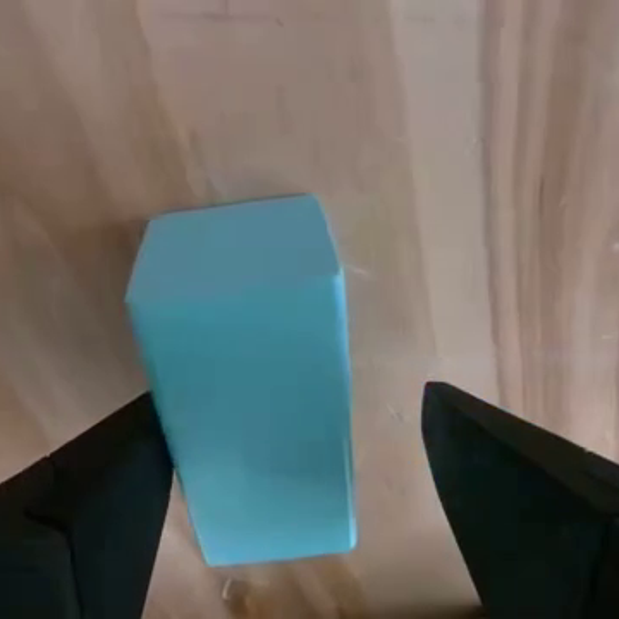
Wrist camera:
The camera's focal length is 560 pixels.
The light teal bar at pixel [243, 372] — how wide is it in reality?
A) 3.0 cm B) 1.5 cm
A
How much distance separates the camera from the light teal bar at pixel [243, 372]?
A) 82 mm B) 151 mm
A
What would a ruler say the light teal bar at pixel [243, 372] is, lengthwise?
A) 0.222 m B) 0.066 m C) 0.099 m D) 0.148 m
B
